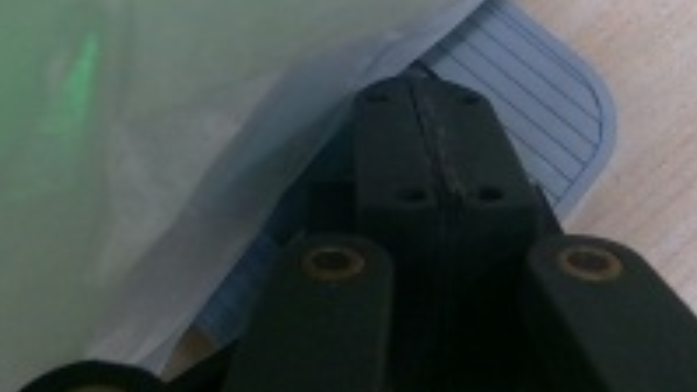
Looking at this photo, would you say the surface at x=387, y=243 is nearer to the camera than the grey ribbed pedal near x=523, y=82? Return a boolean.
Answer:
true
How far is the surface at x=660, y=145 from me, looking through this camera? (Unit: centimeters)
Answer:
11.6 centimeters
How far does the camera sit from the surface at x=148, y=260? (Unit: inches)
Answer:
4.5 inches
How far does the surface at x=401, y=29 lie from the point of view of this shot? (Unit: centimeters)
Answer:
10.4 centimeters
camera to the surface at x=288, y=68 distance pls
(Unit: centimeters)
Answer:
11.9 centimeters
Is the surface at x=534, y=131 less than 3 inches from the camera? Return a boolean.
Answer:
false
